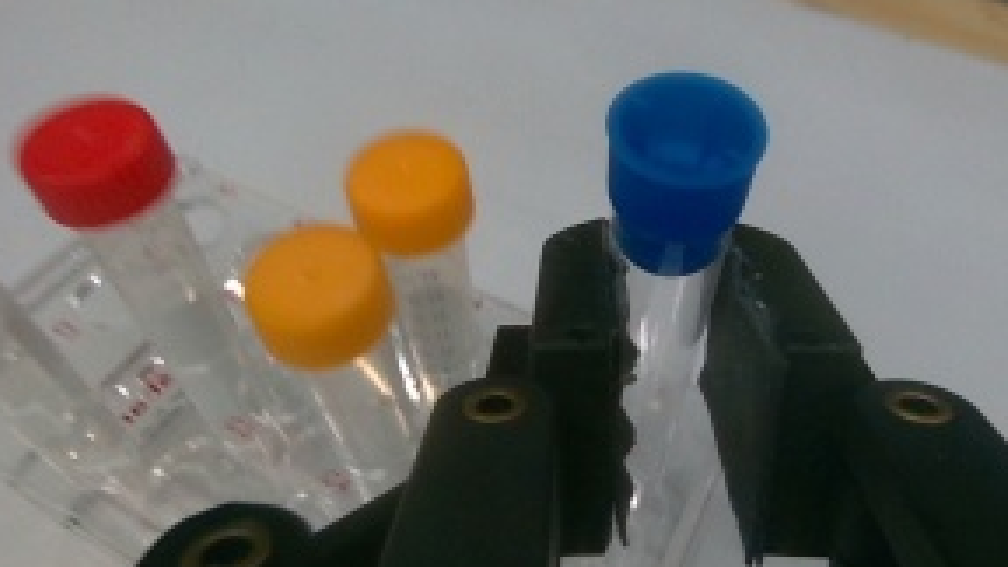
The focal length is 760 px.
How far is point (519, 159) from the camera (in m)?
0.30
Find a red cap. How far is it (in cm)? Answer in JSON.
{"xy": [96, 159], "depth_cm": 11.7}
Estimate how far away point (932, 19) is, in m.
0.42
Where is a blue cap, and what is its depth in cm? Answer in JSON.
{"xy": [687, 131], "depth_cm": 6.6}
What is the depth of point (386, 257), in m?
0.13
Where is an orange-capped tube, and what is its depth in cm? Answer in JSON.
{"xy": [411, 194], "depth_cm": 12.4}
